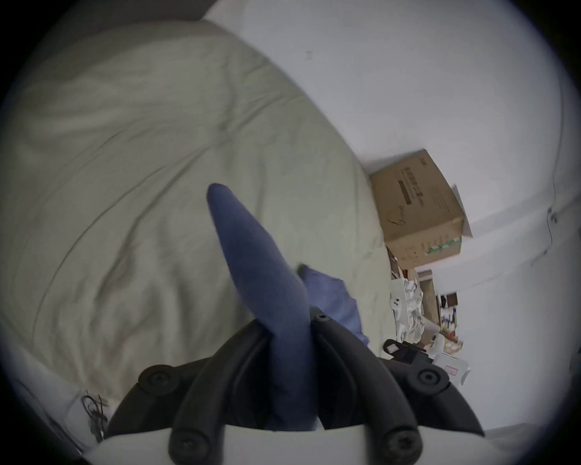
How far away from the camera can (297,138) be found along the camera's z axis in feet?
1.599

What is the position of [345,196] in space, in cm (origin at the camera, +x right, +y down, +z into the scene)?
(20.2, -13.2, 62.4)

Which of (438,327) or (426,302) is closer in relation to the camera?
(438,327)

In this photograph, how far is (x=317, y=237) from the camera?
391 mm

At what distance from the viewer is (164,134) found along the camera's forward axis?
0.188 meters

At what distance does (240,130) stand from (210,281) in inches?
11.20

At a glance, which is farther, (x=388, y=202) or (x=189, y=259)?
(x=388, y=202)

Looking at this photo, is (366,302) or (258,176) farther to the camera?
(366,302)

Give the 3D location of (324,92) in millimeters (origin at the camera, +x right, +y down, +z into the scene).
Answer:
(186, -773, 780)

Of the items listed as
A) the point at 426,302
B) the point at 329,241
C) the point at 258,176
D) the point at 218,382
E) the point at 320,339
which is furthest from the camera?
the point at 426,302

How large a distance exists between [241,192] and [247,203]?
21mm

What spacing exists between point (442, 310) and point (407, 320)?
2116 millimetres

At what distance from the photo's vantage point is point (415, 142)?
3.029ft

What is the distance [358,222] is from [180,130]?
0.610 meters

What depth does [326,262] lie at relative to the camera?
38.5 cm

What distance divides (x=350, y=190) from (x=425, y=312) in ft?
5.323

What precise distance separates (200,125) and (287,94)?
20.84 inches

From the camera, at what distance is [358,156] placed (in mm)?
1121

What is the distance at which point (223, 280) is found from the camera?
0.204 meters

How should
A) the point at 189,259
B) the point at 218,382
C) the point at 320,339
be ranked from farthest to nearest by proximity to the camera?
the point at 189,259 > the point at 320,339 > the point at 218,382

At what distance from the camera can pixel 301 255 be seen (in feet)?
1.089

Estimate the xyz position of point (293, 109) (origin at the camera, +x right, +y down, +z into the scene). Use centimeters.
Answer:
(1.0, -45.8, 56.2)

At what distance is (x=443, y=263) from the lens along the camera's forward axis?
228.0 cm
